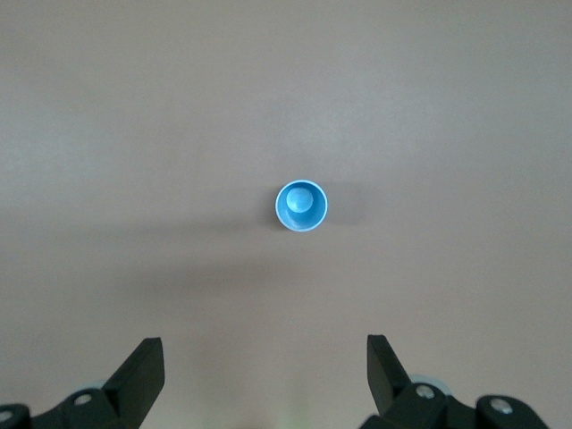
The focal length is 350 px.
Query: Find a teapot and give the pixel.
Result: Not visible
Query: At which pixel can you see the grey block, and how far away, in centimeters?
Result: Grey block not visible
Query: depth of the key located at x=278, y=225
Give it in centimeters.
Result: No key in this image
